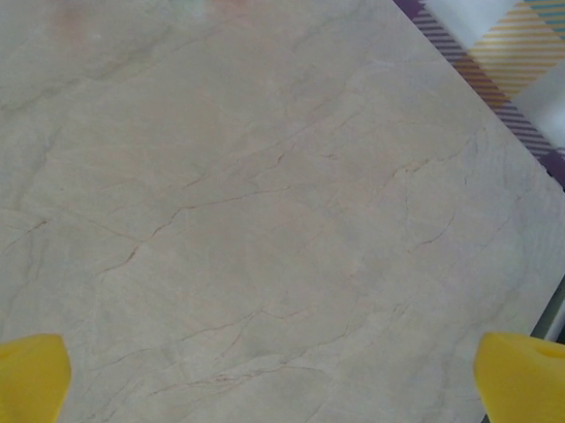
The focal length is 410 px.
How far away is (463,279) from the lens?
1.157 feet

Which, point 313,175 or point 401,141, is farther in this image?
point 401,141

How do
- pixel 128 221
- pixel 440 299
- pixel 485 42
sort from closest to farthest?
1. pixel 128 221
2. pixel 440 299
3. pixel 485 42

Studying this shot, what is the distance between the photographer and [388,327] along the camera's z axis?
0.986ft

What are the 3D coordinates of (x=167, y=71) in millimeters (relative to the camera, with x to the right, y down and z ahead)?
(-92, -112, 317)

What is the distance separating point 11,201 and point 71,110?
0.249 ft

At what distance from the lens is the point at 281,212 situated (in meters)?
0.30

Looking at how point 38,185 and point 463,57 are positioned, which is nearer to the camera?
point 38,185

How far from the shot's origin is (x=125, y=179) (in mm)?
265

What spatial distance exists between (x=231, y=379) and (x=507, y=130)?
17.17 inches

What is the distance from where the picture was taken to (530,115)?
54.3 cm

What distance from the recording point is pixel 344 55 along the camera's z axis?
0.42 metres

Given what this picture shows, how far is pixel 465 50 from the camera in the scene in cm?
55.9

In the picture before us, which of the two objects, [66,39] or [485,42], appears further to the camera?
[485,42]

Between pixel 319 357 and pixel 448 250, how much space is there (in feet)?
0.54

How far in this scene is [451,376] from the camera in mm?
306

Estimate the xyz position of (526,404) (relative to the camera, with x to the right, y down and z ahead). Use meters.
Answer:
(0.046, 0.037, 0.079)

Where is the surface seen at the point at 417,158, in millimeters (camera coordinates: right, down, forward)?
(131, -52, 397)

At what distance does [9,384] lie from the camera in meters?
0.07

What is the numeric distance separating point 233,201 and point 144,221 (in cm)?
6.5

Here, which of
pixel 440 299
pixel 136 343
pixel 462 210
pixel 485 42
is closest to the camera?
pixel 136 343

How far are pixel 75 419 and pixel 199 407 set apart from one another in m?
0.06

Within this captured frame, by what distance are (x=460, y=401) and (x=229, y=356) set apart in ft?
0.58
